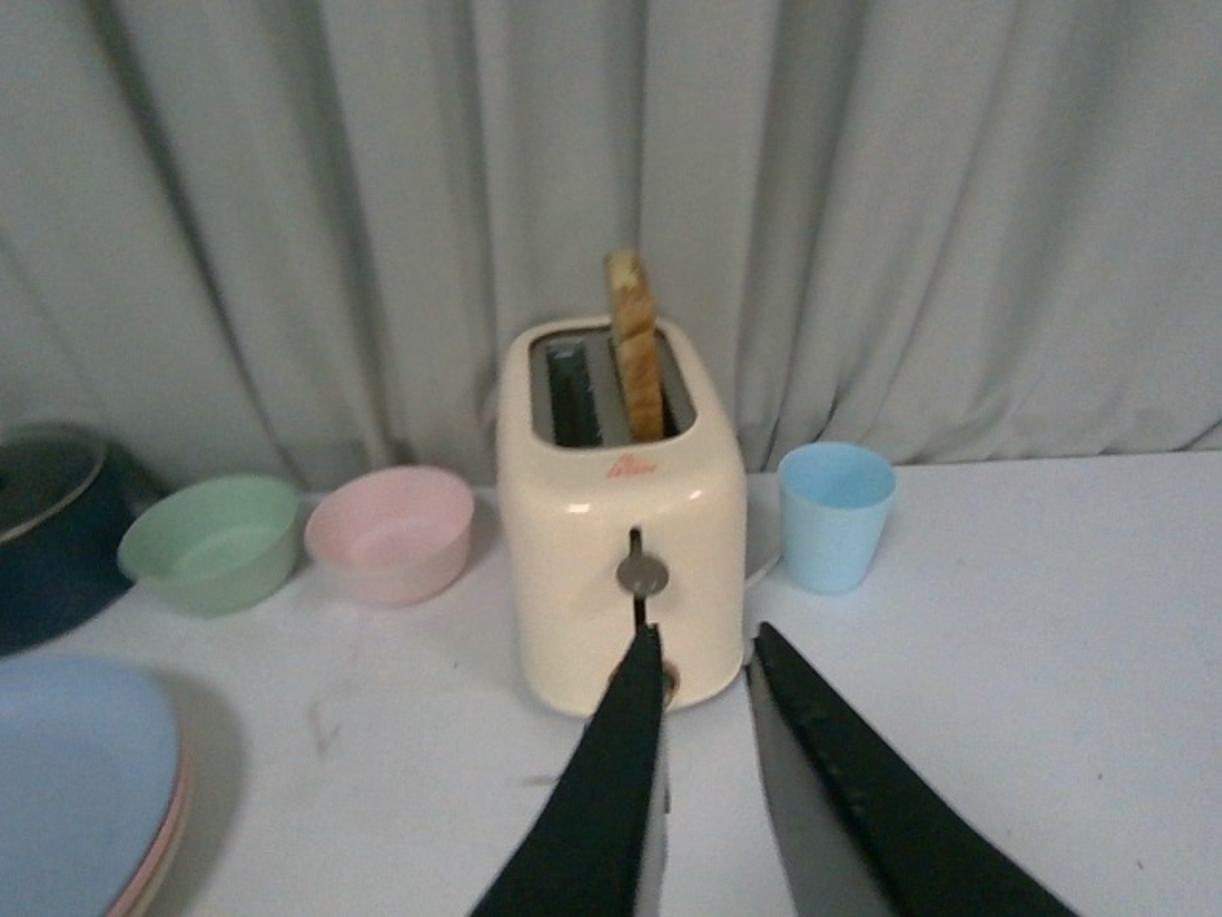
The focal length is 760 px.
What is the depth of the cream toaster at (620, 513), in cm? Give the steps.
True size ≈ 12.1 cm
Edges: (504, 521), (744, 505)
Size in pixels = √((744 - 504)² + (521 - 505)²) = 241 px
Depth = focal length · true size / size in pixels = 760 · 12.1 / 241 = 38.2 cm
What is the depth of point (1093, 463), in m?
0.640
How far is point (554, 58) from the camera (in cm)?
43.1
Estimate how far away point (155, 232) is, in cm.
48.3
